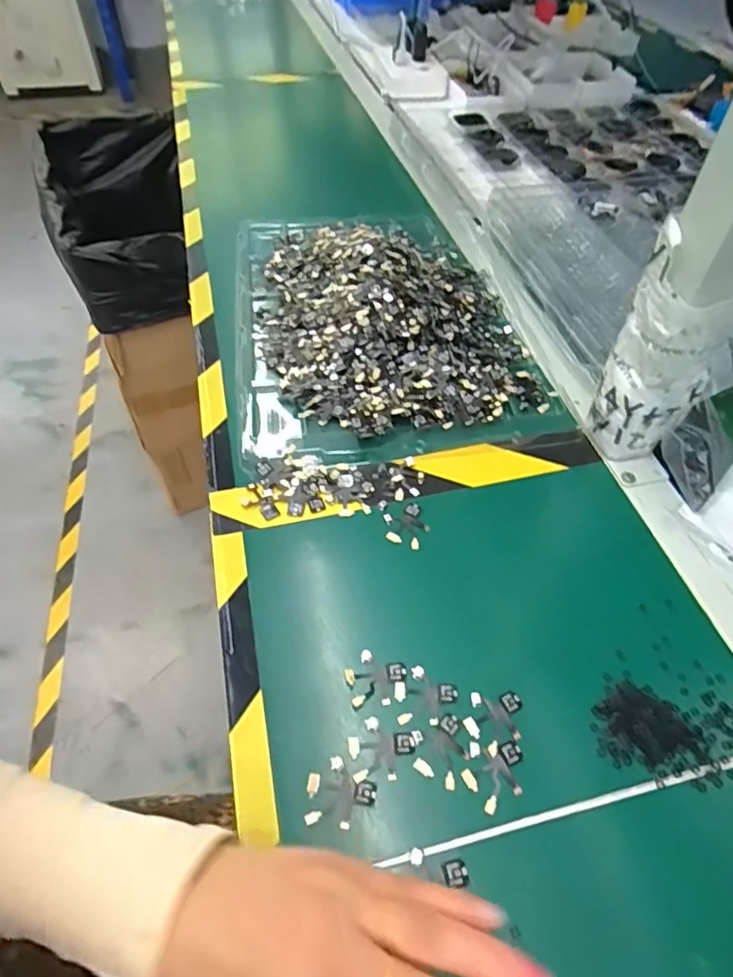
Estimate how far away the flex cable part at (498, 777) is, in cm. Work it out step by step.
Endpoints: (492, 741), (492, 816)
True span ≈ 4.0 cm
Apparent span = 816 - 741 = 75 px
Focal length ≈ 560 px
Depth = focal length * true span / apparent span = 560 * 4.0 / 75 = 29.9 cm
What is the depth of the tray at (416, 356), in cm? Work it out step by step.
Endpoints: (238, 375), (543, 377)
True span ≈ 28.9 cm
Apparent span = sqrt((543 - 238)^2 + (377 - 375)^2) = 305 px
Depth = focal length * true span / apparent span = 560 * 28.9 / 305 = 53.1 cm
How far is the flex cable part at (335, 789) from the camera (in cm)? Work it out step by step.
Endpoints: (340, 756), (341, 829)
True span ≈ 3.8 cm
Apparent span = sqrt((341 - 340)^2 + (829 - 756)^2) = 73 px
Depth = focal length * true span / apparent span = 560 * 3.8 / 73 = 29.2 cm
